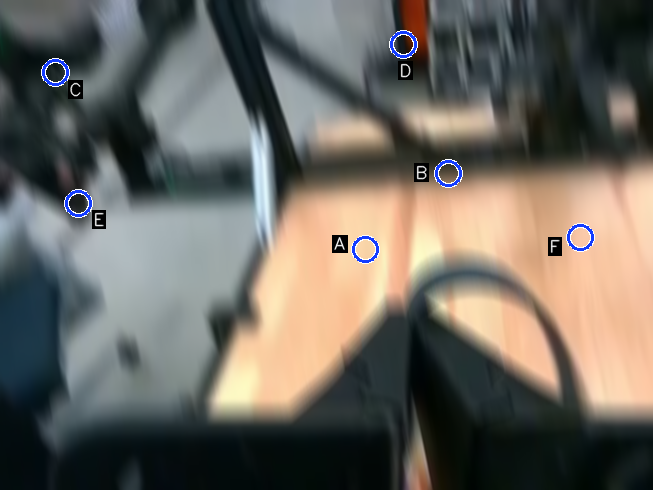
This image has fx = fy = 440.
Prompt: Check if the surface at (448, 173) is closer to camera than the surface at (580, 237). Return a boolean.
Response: false

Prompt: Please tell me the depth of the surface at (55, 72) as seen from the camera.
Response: 552mm

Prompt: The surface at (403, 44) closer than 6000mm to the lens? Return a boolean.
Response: true

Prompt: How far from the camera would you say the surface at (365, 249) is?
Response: 529mm

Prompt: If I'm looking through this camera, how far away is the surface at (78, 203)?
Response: 569mm

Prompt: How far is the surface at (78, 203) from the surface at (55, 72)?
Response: 157mm

